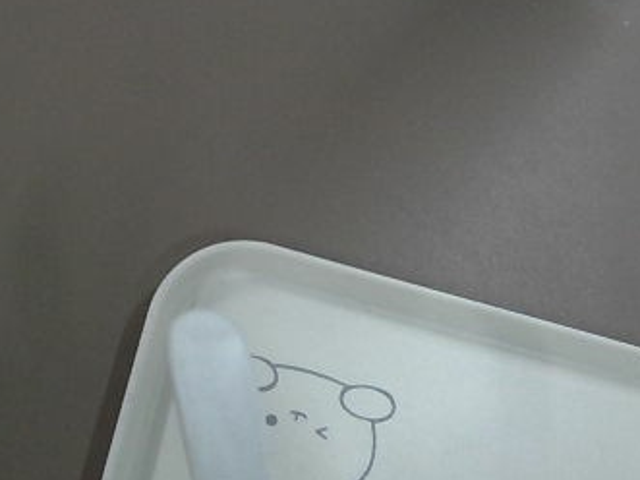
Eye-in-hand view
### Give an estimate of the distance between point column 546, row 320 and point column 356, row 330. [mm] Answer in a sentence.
Measured point to point, point column 546, row 320 and point column 356, row 330 are 73 millimeters apart.

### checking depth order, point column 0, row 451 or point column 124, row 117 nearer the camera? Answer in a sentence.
Comparing point column 0, row 451 with point column 124, row 117, the nearer to the camera is point column 0, row 451.

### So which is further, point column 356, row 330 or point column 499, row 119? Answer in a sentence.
Between point column 499, row 119 and point column 356, row 330, the one that lies farther from the camera is point column 499, row 119.

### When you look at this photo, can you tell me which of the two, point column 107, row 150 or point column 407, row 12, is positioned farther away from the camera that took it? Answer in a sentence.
From the camera's viewpoint, the farther of point column 107, row 150 and point column 407, row 12 is point column 407, row 12.

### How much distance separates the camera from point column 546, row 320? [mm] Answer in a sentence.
Point column 546, row 320 lies at roughly 336 millimeters from the camera.

